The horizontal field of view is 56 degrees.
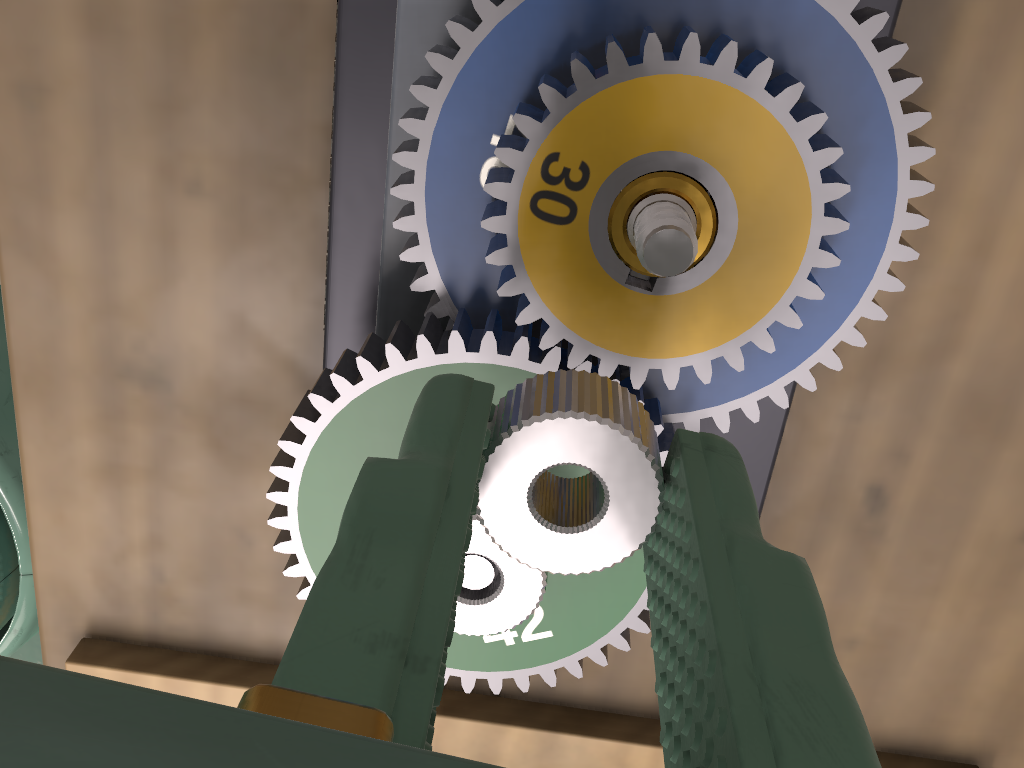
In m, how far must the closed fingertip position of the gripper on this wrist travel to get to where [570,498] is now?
0.006

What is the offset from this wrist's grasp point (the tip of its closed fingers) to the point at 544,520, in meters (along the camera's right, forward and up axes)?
(-0.004, -0.007, -0.009)

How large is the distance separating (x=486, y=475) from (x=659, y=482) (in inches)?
0.99

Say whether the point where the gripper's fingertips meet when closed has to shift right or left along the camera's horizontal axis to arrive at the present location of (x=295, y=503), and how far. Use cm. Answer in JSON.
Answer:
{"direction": "left", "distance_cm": 5.4}

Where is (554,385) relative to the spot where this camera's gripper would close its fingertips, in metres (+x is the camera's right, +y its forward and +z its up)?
(-0.003, -0.005, 0.012)

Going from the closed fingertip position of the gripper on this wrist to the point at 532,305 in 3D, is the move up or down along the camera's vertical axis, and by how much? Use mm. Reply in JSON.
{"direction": "up", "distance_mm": 26}

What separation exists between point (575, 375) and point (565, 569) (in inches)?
1.17

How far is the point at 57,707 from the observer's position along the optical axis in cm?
6.0

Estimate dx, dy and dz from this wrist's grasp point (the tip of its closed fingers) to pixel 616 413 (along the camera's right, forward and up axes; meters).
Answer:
(0.006, -0.011, 0.007)

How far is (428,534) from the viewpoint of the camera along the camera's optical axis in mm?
107

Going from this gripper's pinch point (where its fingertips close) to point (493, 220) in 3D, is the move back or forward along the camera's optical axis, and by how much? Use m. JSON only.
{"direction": "forward", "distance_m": 0.020}

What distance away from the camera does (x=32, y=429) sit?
10.66 inches

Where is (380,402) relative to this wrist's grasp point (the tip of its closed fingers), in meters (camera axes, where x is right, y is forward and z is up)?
(-0.035, 0.036, 0.008)

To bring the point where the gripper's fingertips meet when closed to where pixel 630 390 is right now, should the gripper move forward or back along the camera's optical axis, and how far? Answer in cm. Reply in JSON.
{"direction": "forward", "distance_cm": 3.8}

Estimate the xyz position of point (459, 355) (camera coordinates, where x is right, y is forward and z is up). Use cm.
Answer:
(-1.0, 18.3, 0.5)

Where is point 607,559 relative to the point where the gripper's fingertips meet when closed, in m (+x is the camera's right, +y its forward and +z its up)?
(0.005, -0.005, -0.015)

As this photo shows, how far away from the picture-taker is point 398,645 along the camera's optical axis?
0.090 meters

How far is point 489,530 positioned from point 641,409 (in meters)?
0.030

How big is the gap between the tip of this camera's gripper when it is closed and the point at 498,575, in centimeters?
4.8

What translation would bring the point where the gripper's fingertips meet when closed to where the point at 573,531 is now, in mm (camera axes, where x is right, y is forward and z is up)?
(0, -7, -10)
